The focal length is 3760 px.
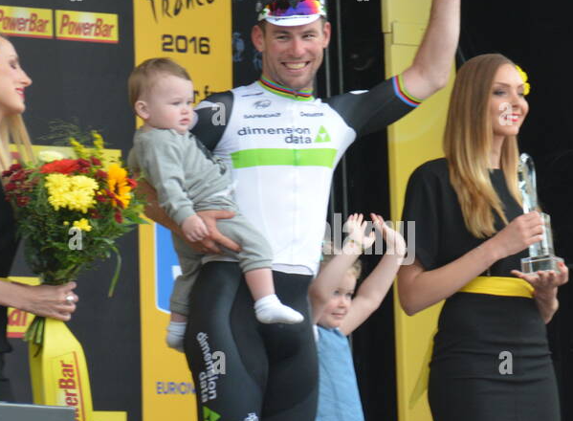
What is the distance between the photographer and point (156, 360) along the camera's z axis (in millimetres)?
14513

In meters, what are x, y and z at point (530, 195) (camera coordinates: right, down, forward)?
(0.79, -0.05, 12.11)

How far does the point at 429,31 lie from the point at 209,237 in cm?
132

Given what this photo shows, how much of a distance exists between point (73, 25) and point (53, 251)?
374 centimetres

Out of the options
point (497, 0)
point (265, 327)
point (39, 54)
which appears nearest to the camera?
point (265, 327)

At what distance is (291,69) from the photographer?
443 inches

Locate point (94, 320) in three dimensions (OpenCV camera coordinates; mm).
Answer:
(-731, 417, 14333)

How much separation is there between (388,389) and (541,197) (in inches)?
162

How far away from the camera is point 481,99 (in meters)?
11.9

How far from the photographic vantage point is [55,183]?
10683mm

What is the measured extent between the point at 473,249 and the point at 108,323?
291 cm

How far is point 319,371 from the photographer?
1184 cm

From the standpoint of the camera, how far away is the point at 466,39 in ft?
61.2

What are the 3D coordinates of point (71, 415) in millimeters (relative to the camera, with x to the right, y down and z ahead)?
(-576, 549, 10075)

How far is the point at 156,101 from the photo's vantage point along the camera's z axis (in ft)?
36.3

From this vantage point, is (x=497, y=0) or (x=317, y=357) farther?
(x=497, y=0)

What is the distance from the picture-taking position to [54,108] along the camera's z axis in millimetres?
14352

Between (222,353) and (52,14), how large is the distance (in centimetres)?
390

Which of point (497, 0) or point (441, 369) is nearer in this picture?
point (441, 369)

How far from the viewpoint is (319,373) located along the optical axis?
1249 centimetres

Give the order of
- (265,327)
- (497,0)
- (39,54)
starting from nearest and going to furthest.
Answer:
(265,327)
(39,54)
(497,0)

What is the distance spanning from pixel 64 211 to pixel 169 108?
1.81 ft
